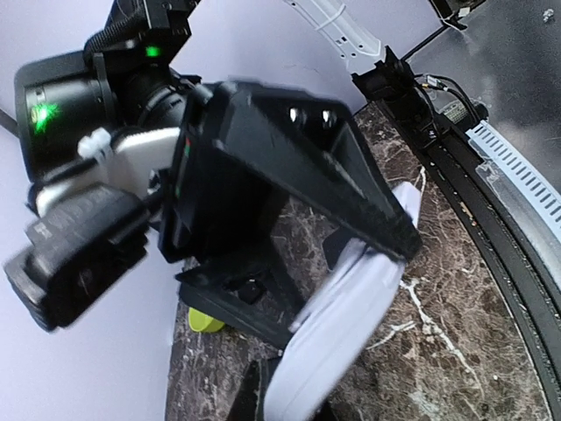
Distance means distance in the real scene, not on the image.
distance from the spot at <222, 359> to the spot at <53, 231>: 53.9 centimeters
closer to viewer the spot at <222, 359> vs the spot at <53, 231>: The spot at <53, 231>
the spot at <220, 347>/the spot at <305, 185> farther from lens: The spot at <220, 347>
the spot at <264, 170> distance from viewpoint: 9.8 centimeters
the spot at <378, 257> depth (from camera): 9.3 centimeters
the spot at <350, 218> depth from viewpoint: 9.3 centimeters
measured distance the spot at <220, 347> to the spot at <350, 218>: 55.3 centimeters
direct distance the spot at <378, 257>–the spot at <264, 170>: 4.7 centimeters
